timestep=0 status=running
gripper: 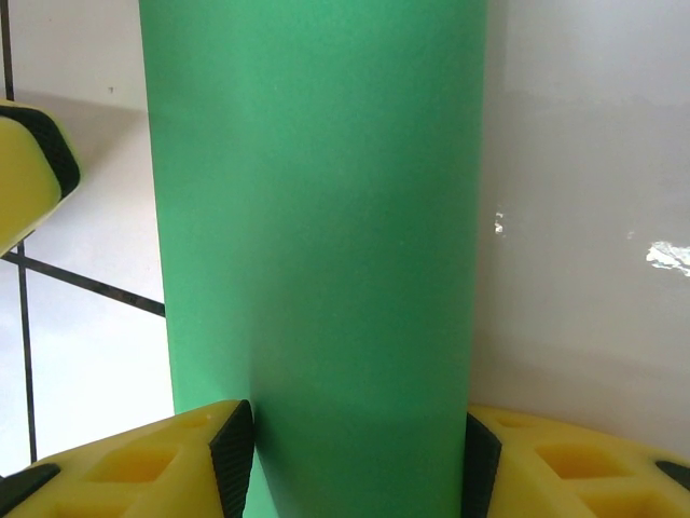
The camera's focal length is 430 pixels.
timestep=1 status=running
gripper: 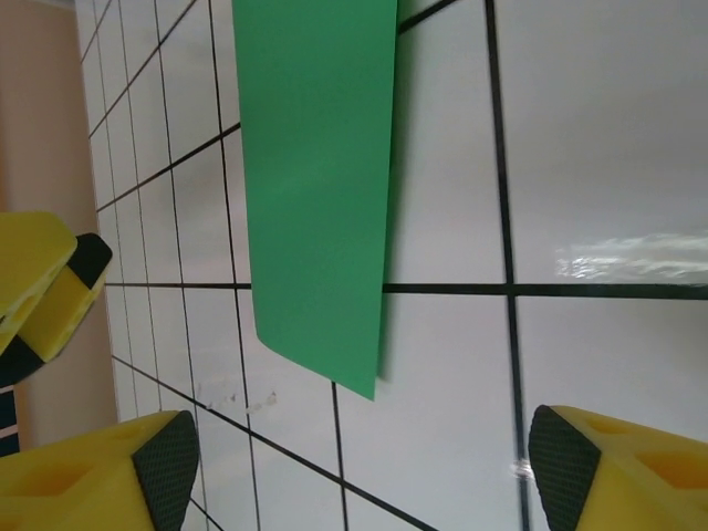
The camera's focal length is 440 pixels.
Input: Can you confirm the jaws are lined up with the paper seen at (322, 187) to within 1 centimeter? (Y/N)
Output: N
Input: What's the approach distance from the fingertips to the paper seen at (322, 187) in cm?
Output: 13.0 centimeters
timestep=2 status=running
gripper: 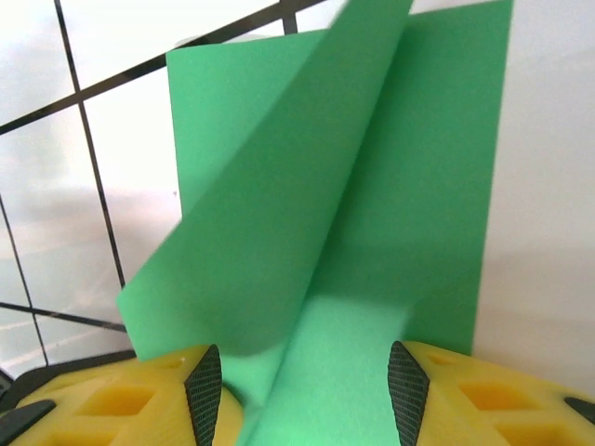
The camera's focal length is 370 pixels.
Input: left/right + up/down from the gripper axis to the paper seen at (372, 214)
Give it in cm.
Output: right 1.7 centimeters, then up 3.4 centimeters
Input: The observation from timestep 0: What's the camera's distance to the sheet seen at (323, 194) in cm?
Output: 6.6 centimeters
